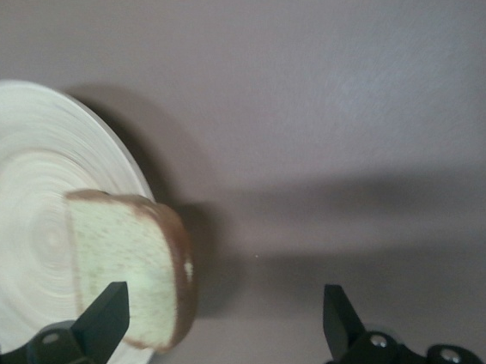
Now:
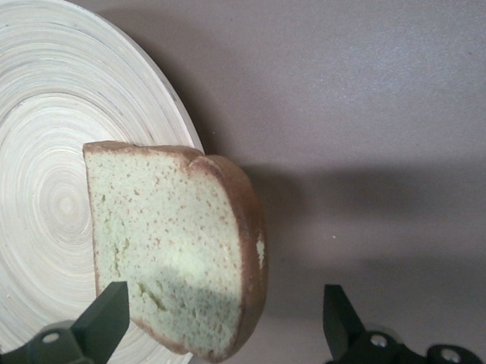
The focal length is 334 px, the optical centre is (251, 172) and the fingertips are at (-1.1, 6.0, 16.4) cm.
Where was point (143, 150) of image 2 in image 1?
[107, 200]
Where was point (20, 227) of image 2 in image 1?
[12, 259]
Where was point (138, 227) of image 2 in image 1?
[107, 257]
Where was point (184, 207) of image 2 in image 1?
[136, 241]
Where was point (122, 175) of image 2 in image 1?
[93, 217]
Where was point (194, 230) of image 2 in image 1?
[144, 257]
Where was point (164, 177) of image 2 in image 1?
[122, 219]
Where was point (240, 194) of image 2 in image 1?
[172, 231]
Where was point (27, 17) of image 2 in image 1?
[18, 96]
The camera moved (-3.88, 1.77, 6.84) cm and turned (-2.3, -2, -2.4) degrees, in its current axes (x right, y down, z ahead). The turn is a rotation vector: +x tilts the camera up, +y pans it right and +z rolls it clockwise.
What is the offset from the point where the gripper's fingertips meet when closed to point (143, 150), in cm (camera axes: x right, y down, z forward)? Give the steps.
In image 1: (107, 200)
Lens distortion: small
With the camera's turn undone = (107, 200) rotated by (2.3, 2, 2.4) degrees = (120, 181)
Shift in y = 181 - 150 = 31 px
Pixels from centre = 181 - 172 = 9 px
Depth = (focal length * move down - pixels from centre * move ahead) / shift = (334 * 1.77 - 9 * 6.84) / 31 = (591.18 - 61.56) / 31 = 529.62 / 31 = 17.1 cm
Right of the camera = (x - centre x) * depth / focal length = (143 - 251) * 17.1 / 334 = -5.5 cm
Down from the camera = (y - centre y) * depth / focal length = (150 - 172) * 17.1 / 334 = -1.1 cm
From the fingertips = (right, down, depth) - fingertips = (-5.5, -1.1, 17.1) - (-1.1, 6.0, 16.4) = (-4.4, -7.1, 0.7) cm
Between the fingers? no
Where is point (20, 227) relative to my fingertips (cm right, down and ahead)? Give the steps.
In image 1: (12, 259)
Lens distortion: small
With the camera's turn undone = (12, 259) rotated by (2.3, 2, 2.4) degrees = (28, 233)
Shift in x = 28 - 20 = 8 px, too small to triangulate
Depth ≈ 28.1 cm
Right of the camera ≈ -19.7 cm
Down from the camera ≈ 4.8 cm
From the fingertips = (right, down, depth) - fingertips = (-19.7, 4.8, 28.1) - (-1.1, 6.0, 16.4) = (-18.6, -1.2, 11.7) cm
Between the fingers? no
